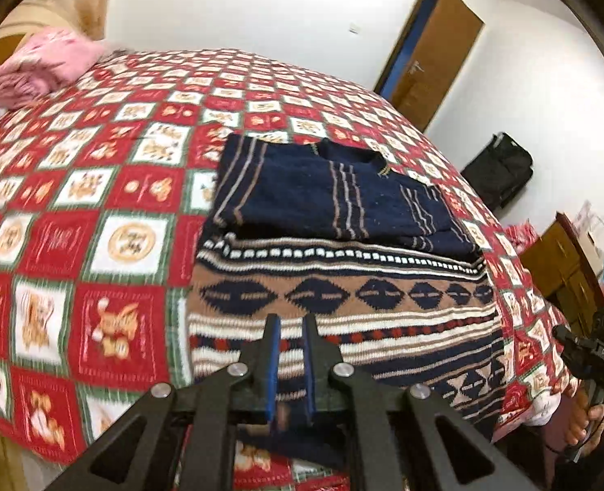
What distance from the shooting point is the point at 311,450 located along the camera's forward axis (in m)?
0.15

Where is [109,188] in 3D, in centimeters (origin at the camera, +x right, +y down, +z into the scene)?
(-24.7, -7.8, 24.5)

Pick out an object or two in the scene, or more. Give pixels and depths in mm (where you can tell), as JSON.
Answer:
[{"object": "pink garment", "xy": [41, 66]}, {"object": "black bag", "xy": [501, 172]}, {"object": "bed", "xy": [74, 233]}, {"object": "brown door", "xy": [432, 54]}, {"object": "sweater", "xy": [338, 307], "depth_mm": 239}]

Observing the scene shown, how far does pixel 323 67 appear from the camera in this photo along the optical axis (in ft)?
6.30

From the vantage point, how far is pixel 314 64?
1887mm

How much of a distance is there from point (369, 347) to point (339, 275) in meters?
0.08

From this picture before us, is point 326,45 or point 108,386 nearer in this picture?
point 108,386

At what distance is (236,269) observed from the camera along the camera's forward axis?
9.16 inches

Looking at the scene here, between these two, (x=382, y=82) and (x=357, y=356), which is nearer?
(x=357, y=356)

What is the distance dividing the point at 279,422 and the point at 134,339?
0.454 ft

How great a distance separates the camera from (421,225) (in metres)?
0.36

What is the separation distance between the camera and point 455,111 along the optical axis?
7.172ft

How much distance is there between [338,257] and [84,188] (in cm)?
34.5

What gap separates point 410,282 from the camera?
29.3 centimetres

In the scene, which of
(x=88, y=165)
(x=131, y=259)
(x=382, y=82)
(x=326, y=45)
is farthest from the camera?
(x=382, y=82)

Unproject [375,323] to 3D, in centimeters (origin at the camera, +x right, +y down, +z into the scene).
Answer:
(7.7, 7.9, 24.2)

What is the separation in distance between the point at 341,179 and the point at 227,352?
279 millimetres

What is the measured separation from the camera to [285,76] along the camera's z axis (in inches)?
34.87
